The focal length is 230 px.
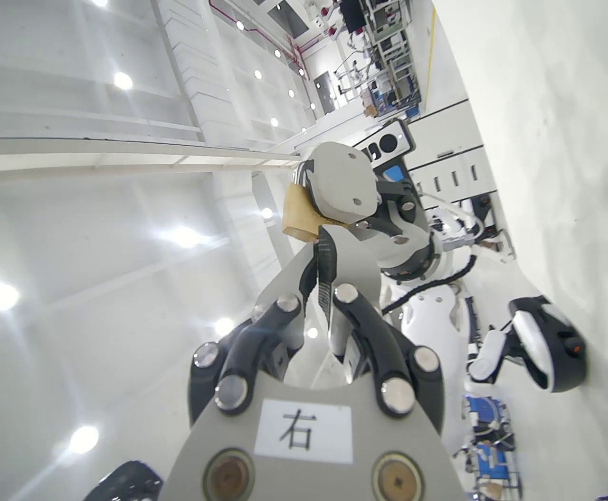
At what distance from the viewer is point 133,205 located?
113.24 inches

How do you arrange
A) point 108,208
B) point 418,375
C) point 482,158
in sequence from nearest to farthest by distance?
point 418,375
point 482,158
point 108,208

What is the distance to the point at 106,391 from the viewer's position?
213.5cm

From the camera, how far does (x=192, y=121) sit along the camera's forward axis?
3769 mm

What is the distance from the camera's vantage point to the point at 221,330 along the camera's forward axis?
3.47 m

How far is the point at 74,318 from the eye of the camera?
6.956 feet

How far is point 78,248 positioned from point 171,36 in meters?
3.91

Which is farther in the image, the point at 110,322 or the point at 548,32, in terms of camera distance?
the point at 110,322

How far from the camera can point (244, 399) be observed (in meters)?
0.06

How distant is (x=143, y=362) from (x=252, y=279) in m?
2.00

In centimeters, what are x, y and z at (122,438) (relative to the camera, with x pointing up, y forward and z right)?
(-207.2, 207.9, -194.9)

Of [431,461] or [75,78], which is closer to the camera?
[431,461]

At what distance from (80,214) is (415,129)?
361.6cm

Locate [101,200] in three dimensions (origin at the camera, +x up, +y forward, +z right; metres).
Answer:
(0.447, 2.587, -2.521)

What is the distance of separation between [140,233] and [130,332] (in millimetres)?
1227

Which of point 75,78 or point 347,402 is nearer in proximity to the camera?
point 347,402

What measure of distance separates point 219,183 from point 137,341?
2.62m

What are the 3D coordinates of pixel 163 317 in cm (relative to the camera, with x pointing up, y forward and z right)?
(-103.7, 287.1, -191.2)

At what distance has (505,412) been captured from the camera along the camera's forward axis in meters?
2.83

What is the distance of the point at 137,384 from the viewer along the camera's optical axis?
2.40 m

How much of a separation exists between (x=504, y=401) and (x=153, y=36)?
8.11 metres

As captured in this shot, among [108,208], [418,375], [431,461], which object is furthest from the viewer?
[108,208]

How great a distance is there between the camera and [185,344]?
9.894 ft
